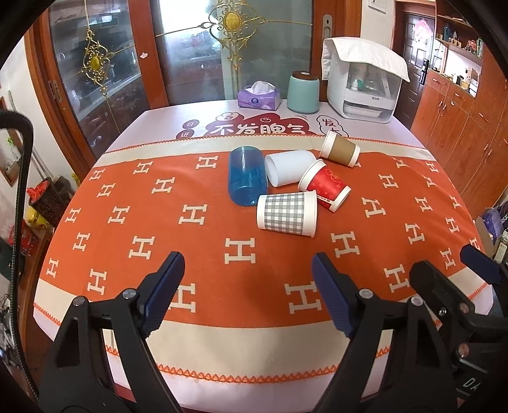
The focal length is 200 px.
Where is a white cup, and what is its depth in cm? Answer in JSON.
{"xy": [286, 168], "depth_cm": 35.1}
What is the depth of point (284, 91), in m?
0.74
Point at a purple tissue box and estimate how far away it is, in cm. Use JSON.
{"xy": [269, 101], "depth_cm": 60.8}
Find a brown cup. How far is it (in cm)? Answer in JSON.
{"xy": [337, 149], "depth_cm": 39.5}
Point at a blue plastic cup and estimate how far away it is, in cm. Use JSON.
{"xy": [247, 182], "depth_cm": 32.4}
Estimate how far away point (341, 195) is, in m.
0.30
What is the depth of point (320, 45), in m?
0.54
